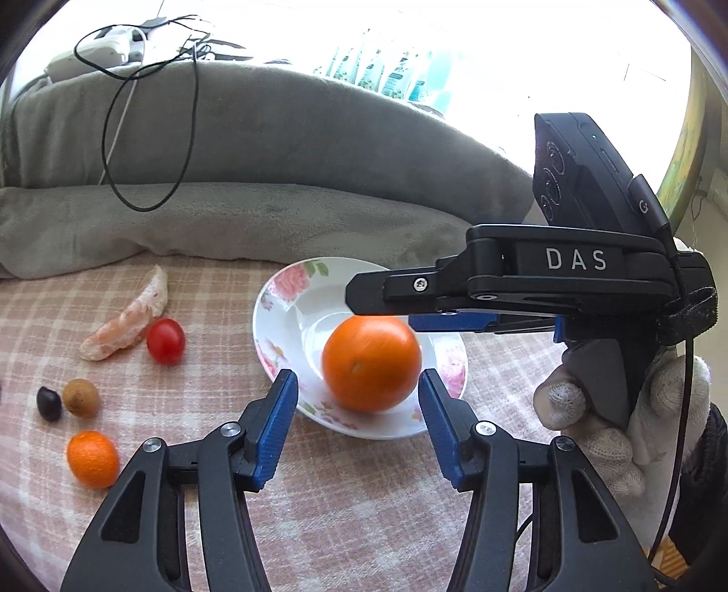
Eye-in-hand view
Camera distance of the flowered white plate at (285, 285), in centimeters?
23.0 centimeters.

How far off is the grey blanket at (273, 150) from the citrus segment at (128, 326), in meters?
0.216 meters.

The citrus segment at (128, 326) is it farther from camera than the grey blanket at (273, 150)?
No.

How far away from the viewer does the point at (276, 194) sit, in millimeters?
264 millimeters.

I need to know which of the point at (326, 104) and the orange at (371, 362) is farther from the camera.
The point at (326, 104).

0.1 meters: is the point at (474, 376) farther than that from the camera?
Yes.

